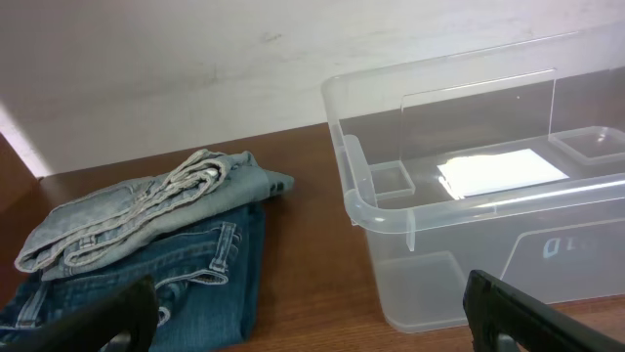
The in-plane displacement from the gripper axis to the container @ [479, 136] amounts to 232 millimetres right and 71 millimetres down.
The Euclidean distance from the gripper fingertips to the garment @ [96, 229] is 307 millimetres.
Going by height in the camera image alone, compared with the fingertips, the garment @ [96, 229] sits higher.
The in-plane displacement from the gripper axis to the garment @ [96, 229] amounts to 216 millimetres left and 113 millimetres down.
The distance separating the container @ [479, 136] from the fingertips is 426 millimetres.
